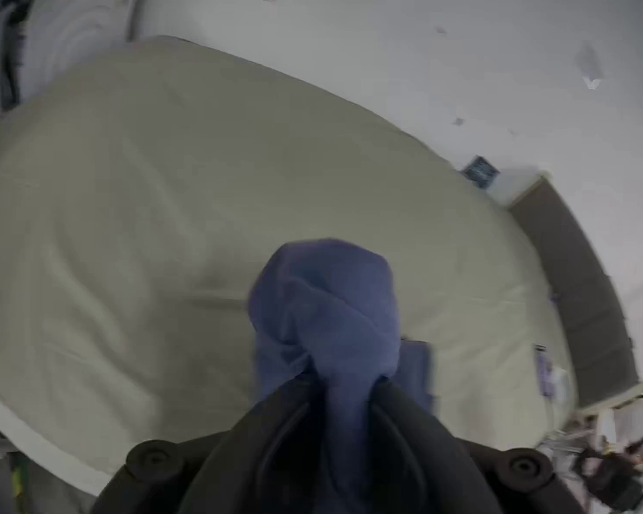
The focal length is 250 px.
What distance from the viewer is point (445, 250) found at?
0.527 metres

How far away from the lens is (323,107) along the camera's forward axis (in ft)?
2.292

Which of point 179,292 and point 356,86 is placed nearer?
point 179,292

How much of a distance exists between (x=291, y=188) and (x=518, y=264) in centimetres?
84.9

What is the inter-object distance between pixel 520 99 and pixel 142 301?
4.706 ft

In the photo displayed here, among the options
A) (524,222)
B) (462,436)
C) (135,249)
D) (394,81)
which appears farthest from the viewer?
(524,222)

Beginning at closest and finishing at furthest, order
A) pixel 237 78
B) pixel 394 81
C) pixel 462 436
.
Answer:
pixel 462 436, pixel 237 78, pixel 394 81

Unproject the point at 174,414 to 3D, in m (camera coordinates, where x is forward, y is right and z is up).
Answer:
(0.176, -0.143, -0.146)

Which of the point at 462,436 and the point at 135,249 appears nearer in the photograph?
the point at 135,249

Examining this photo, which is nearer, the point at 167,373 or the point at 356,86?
the point at 167,373

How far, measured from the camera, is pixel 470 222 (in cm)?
70.2

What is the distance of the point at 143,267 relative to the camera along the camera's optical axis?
235 millimetres

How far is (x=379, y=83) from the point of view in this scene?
84.1cm

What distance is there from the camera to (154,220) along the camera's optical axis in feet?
0.884

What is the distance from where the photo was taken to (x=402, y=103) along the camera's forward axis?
35.13 inches

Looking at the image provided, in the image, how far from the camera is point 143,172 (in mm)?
294

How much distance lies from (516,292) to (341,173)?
2.122 ft

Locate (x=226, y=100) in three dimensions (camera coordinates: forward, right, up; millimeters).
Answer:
(497, -238, 379)

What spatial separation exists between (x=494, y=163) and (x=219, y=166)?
130.0cm

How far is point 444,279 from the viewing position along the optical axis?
0.465 metres

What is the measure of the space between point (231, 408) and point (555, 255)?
1257 millimetres

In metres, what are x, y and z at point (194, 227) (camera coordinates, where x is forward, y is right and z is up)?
(0.291, -0.164, 0.039)

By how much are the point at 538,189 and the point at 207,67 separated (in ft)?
5.146
